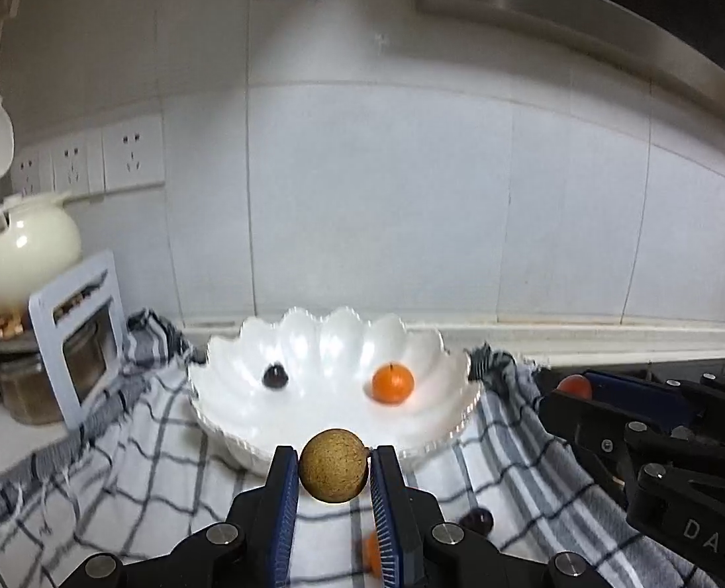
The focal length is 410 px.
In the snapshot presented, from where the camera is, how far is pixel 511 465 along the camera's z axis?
32.8 centimetres

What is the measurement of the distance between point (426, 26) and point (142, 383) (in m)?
0.557

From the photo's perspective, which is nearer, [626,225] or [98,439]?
[98,439]

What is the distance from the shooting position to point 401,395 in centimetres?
42.5

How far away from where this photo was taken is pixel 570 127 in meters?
0.485

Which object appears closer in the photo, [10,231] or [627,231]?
[10,231]

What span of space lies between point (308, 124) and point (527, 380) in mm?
387

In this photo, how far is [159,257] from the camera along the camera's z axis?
0.489m

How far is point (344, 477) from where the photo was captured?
10.8 centimetres

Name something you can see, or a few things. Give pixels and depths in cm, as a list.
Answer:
- tangerine (393,384): 42.5 cm
- round tan fruit (334,465): 10.8 cm
- checked cloth (74,500): 25.7 cm

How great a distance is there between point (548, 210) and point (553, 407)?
1.484 feet

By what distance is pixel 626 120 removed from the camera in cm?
48.4

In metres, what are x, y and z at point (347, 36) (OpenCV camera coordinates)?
(-0.012, -0.316, 0.424)

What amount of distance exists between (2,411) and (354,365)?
0.490 metres

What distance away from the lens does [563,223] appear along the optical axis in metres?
0.533

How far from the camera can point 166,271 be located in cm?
49.6

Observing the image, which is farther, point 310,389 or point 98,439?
point 310,389

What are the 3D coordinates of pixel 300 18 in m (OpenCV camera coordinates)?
(-0.067, -0.339, 0.409)
